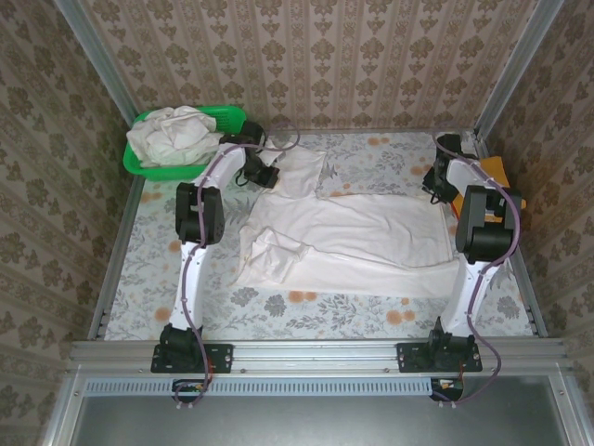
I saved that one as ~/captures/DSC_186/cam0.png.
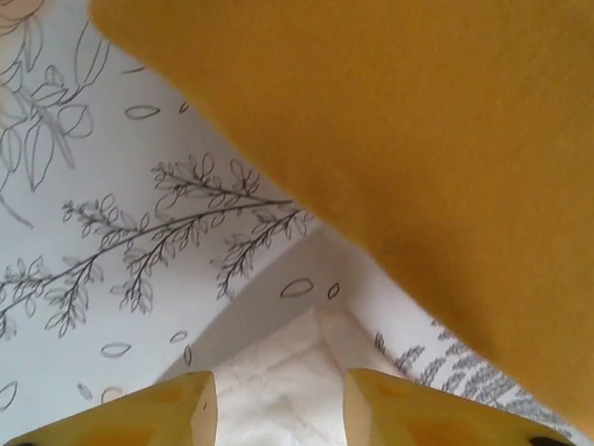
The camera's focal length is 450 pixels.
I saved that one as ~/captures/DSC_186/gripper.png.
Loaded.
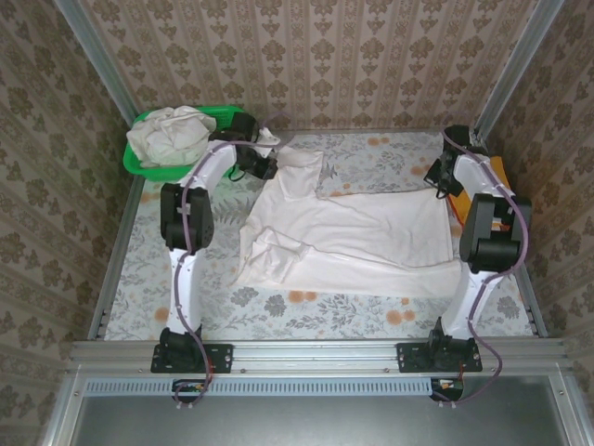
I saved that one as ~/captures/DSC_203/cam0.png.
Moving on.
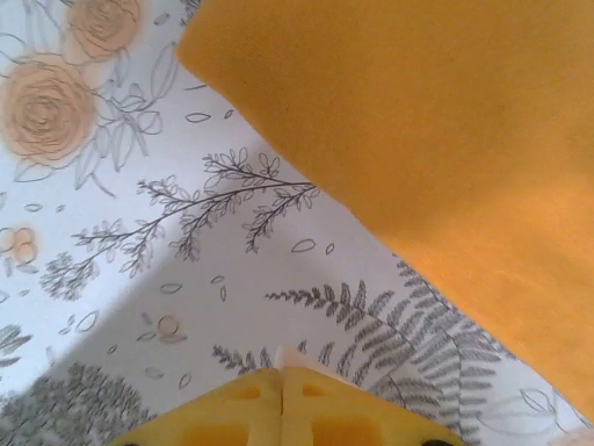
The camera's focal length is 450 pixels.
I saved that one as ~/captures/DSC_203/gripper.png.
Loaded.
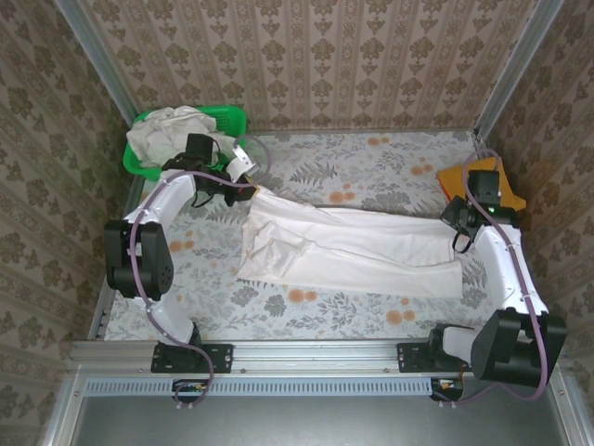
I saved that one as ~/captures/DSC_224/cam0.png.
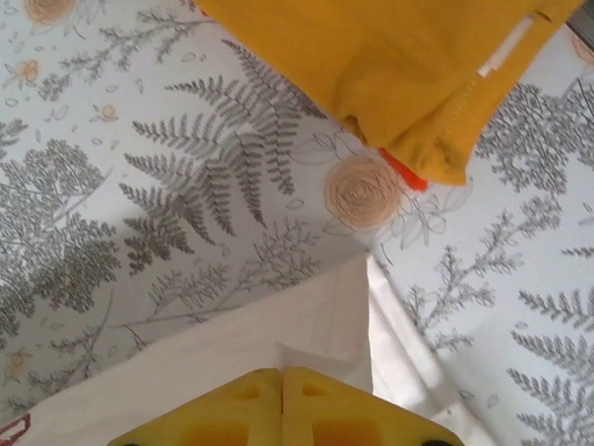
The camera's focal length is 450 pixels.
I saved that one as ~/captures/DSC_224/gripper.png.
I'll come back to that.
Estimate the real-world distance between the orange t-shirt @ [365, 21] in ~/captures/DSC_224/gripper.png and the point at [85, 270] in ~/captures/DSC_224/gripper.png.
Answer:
Around 20.3 centimetres, point to point.
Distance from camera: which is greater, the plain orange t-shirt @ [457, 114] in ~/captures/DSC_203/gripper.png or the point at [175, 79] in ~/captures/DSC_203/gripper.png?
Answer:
Probably the point at [175, 79] in ~/captures/DSC_203/gripper.png.
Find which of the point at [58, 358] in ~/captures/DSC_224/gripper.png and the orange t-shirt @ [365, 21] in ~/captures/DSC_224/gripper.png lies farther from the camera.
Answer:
The farther one is the point at [58, 358] in ~/captures/DSC_224/gripper.png.
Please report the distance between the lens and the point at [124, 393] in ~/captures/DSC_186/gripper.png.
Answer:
12.0 centimetres.
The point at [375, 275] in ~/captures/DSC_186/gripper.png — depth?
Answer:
About 11.5 centimetres.
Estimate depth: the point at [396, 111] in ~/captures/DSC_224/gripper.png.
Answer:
Somewhere near 20.0 centimetres.
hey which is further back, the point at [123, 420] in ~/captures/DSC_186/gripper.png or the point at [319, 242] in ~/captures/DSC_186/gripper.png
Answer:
It's the point at [319, 242] in ~/captures/DSC_186/gripper.png.
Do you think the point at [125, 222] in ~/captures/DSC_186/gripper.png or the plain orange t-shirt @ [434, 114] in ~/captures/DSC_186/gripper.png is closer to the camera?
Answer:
The plain orange t-shirt @ [434, 114] in ~/captures/DSC_186/gripper.png sits closer.
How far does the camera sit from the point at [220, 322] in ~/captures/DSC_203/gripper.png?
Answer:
Estimated at 16.5 centimetres.
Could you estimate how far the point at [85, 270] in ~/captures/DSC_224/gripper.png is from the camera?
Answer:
The camera is 26.0 centimetres from the point at [85, 270] in ~/captures/DSC_224/gripper.png.
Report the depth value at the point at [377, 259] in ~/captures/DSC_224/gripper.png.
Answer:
Its depth is about 23.7 centimetres.
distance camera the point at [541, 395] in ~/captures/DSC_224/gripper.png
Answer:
Its depth is about 22.0 centimetres.
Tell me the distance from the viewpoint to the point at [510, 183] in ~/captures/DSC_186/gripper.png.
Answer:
The camera is 6.7 centimetres from the point at [510, 183] in ~/captures/DSC_186/gripper.png.
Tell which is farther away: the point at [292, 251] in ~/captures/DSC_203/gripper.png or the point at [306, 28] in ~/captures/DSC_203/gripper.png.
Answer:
That's the point at [292, 251] in ~/captures/DSC_203/gripper.png.
